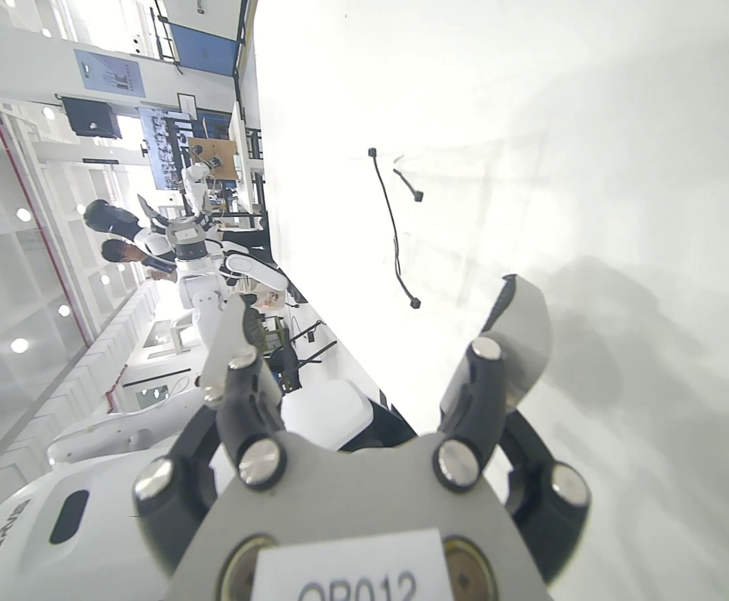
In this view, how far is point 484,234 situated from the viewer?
14.8cm

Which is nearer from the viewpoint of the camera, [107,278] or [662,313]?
[662,313]

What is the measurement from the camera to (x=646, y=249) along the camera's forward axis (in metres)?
0.092

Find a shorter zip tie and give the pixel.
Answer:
[408,185]

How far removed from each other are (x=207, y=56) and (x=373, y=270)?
16.988 ft

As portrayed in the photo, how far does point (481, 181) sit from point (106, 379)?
234.45 inches

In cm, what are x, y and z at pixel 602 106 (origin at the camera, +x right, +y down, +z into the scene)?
(8.8, -6.8, 9.7)

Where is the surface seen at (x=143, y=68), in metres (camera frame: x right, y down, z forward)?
(-3.115, -2.995, 3.479)

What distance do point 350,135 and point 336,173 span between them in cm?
5.2

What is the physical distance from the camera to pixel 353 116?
0.256 m

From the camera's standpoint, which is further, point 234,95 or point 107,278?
point 107,278

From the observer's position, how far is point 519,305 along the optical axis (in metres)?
0.090

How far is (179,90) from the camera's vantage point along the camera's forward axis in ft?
12.209

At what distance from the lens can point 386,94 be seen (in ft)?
0.679

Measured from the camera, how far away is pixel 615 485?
0.108 meters

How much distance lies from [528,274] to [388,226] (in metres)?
0.127

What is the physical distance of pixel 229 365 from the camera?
0.276ft

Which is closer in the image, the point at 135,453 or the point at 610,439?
the point at 610,439

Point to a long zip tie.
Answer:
(389, 211)
